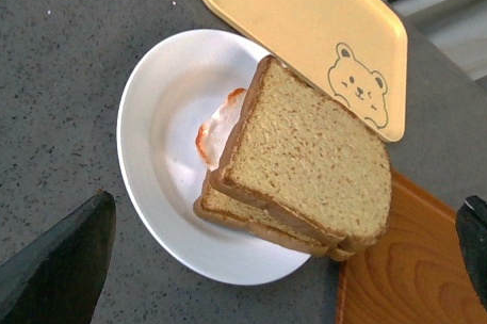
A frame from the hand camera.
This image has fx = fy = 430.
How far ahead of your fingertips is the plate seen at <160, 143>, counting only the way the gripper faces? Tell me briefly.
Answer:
185 millimetres along the approach axis.
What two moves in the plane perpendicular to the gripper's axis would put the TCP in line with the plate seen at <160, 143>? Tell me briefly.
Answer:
It's 70 millimetres to the left and 104 millimetres down.
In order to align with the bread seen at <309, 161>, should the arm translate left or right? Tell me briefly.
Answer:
I'm going with right.
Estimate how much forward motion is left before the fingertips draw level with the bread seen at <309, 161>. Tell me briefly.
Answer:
About 177 millimetres, forward only.
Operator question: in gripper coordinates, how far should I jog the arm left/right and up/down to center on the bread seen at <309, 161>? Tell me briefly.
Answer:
You'd move 39 millimetres to the right and 114 millimetres down.
